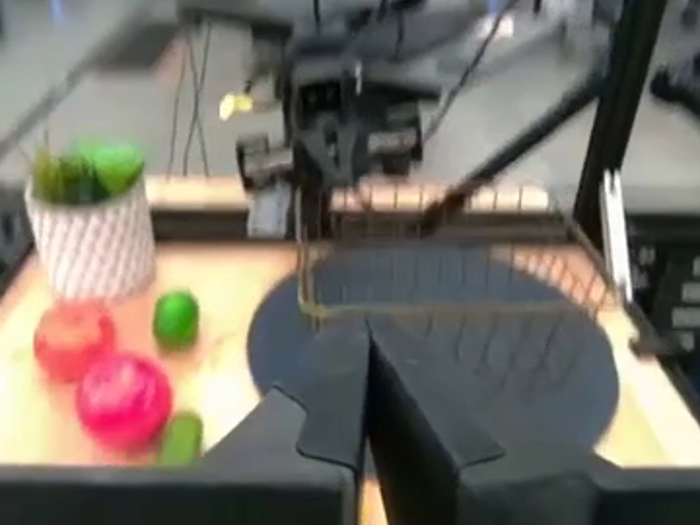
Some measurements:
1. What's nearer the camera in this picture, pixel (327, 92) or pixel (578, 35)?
Pixel (327, 92), by the look of it.
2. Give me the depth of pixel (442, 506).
About 66 millimetres from the camera.
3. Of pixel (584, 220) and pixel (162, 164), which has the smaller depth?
It looks like pixel (584, 220) is nearer.
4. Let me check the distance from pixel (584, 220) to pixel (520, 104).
Just about 3167 millimetres.
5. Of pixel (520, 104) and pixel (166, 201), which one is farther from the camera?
The farther one is pixel (520, 104).
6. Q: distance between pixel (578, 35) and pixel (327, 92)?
I'd say 4772 millimetres.
